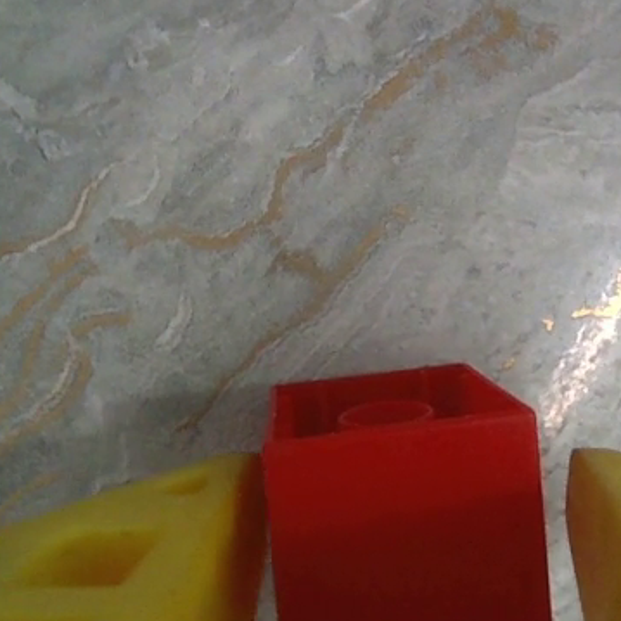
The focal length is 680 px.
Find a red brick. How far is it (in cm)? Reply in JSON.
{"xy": [405, 507], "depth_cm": 7.5}
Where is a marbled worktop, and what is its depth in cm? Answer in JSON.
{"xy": [362, 75], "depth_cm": 10.8}
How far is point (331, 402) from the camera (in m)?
0.103
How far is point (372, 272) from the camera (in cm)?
10.8
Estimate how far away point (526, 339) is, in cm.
11.2
